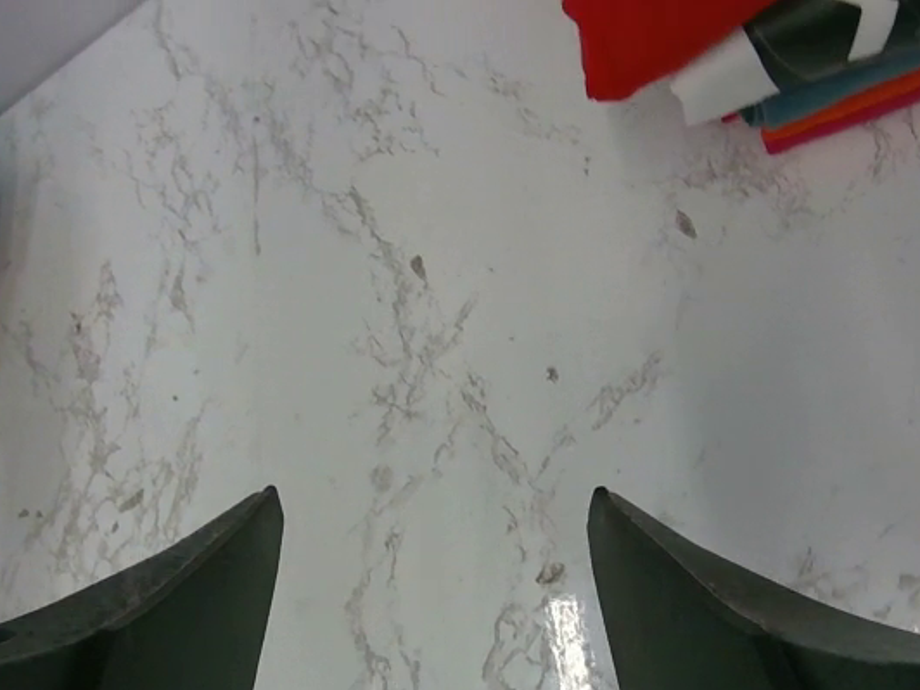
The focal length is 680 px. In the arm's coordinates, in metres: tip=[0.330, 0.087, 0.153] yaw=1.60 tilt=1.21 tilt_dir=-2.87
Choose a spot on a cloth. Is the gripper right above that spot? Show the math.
Cloth: pixel (635, 40)
Where the gripper would land: (621, 548)
Offset right in the picture ≈ 0.048 m
Offset up in the picture ≈ 0.130 m
Picture right, in the arm's axes = (cos(yaw), sin(yaw)) = (cos(1.60), sin(1.60)) = (-0.029, 1.000)
Picture up, in the arm's axes = (-sin(yaw), cos(yaw)) = (-1.000, -0.029)
Move = offset right × picture right + offset up × picture up = 0.048 × (-0.029, 1.000) + 0.130 × (-1.000, -0.029) = (-0.131, 0.044) m
New position = tip + move = (0.330, 0.087) + (-0.131, 0.044) = (0.199, 0.131) m
Length of the move = √((-0.131)² + 0.044²) = 0.138 m
Lined up (within 0.02 m)? 0.138 ≥ 0.02, so no
